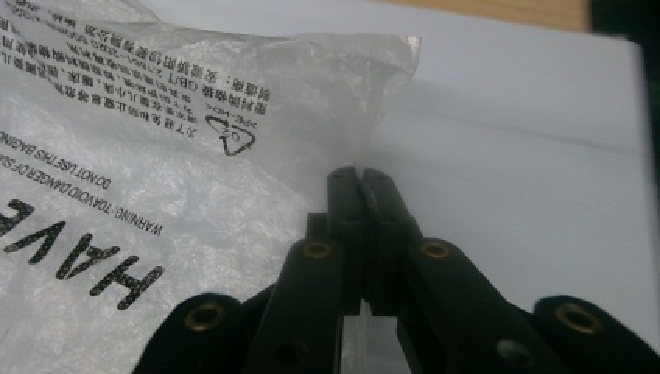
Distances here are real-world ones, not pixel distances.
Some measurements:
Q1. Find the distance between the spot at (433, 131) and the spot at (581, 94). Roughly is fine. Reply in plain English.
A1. My estimate is 3 inches.

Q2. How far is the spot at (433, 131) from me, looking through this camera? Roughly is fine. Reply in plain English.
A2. 6 inches or so.

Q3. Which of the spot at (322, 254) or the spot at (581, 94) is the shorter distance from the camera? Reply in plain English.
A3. Closer: the spot at (322, 254)

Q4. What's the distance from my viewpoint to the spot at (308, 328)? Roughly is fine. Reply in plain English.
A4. 2 inches.

